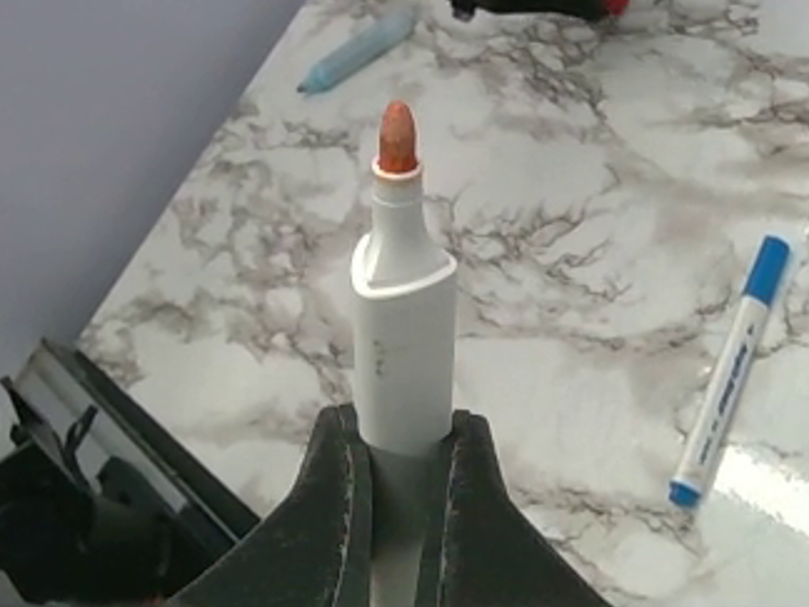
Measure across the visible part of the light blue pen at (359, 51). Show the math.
Physical size ≈ 10.2 cm
Opposite edges: (300, 91), (416, 13)
Size in the image = √((416 - 300)² + (91 - 13)²) = 140 px
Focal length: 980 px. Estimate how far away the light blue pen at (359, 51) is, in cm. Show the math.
Depth = focal length · physical size / size in the image = 980 · 10.2 / 140 = 71.4 cm
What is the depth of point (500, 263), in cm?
52.8
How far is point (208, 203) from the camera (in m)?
0.746
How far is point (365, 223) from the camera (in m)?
0.615
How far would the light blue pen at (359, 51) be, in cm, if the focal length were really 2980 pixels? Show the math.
Depth = focal length · physical size / size in the image = 2980 · 10.2 / 140 = 217.1 cm
